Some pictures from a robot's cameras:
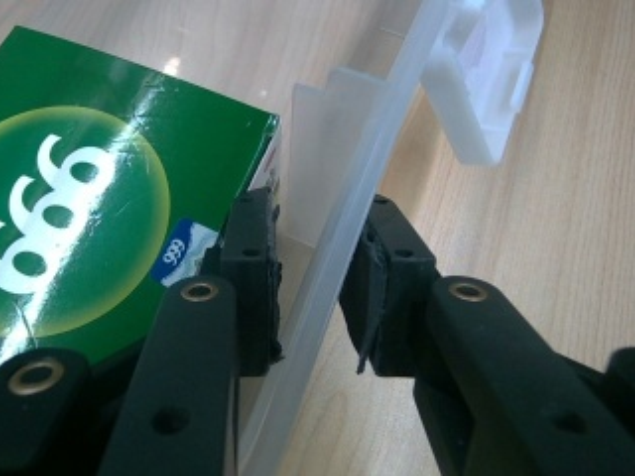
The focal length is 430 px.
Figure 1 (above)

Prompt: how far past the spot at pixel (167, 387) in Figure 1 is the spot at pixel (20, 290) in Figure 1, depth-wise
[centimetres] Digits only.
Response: 3.2

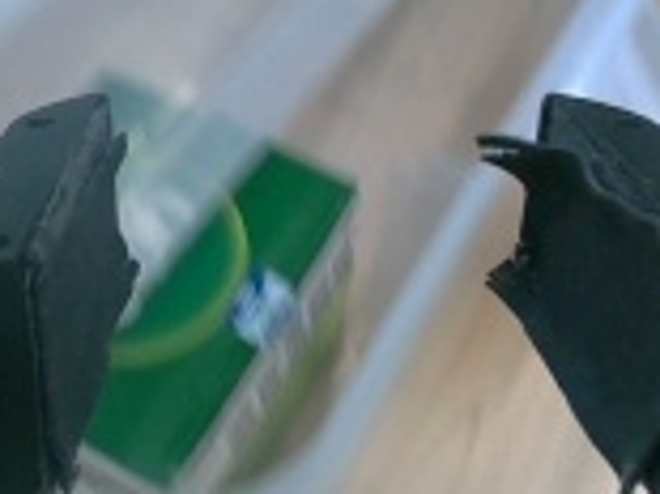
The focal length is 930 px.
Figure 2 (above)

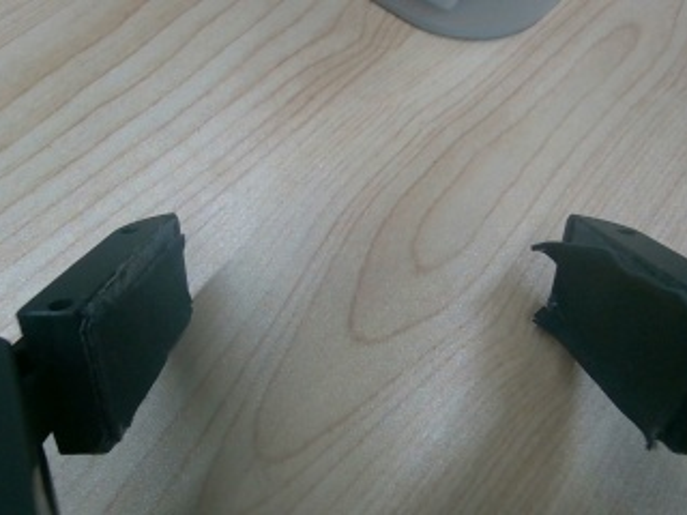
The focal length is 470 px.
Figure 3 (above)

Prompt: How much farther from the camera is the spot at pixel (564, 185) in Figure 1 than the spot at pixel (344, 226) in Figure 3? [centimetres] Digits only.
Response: 8.7

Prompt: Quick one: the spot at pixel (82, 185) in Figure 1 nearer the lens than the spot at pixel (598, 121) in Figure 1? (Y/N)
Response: Y

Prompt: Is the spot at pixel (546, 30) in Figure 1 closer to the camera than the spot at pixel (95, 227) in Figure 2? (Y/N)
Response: N

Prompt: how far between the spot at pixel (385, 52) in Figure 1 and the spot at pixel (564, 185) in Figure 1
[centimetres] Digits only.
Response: 10.3

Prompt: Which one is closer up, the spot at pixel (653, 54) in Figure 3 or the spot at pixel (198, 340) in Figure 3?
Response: spot at pixel (198, 340) in Figure 3

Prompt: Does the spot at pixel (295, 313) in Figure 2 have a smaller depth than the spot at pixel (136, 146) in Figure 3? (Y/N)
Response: N

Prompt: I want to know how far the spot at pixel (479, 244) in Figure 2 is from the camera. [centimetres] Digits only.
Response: 29.6

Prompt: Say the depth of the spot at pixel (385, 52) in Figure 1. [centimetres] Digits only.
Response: 21.5

